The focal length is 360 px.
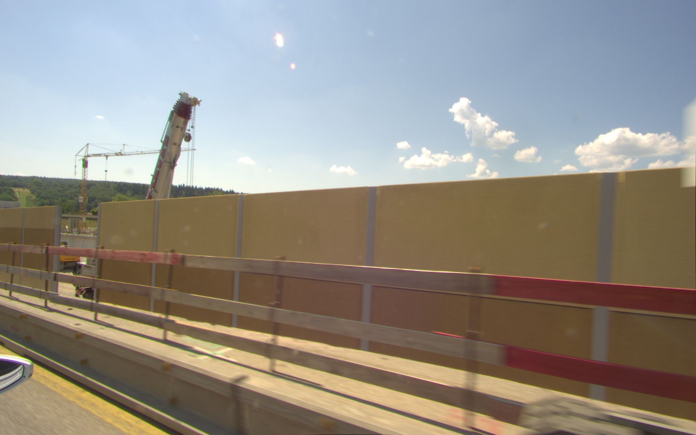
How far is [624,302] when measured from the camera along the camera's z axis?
6.41 meters

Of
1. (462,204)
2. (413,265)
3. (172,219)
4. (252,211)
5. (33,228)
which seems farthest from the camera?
(33,228)

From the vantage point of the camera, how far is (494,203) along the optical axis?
7646 mm

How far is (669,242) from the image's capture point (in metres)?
6.13

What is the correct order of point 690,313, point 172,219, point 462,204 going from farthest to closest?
1. point 172,219
2. point 462,204
3. point 690,313

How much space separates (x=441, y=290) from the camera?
26.9 ft

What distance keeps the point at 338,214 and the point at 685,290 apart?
284 inches

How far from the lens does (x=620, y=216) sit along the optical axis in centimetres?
653

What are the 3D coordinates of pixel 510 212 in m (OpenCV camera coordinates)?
(3.39, -0.24, 7.47)

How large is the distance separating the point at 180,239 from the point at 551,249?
12.4 meters

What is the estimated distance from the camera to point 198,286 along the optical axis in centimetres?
1300

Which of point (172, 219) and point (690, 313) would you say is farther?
point (172, 219)

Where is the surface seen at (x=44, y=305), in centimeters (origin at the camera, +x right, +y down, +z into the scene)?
(-599, 153, 702)

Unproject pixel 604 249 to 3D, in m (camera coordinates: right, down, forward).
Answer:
(4.74, 0.44, 6.60)

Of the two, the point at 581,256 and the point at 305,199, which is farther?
the point at 305,199

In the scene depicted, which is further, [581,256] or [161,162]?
[161,162]

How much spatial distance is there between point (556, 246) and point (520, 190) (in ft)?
4.17

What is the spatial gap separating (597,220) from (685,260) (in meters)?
1.38

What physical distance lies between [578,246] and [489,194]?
192 centimetres

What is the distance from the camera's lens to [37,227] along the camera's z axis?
21.5 metres

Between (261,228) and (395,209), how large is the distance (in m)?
4.68

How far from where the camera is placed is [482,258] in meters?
7.76

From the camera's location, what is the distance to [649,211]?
6271 mm
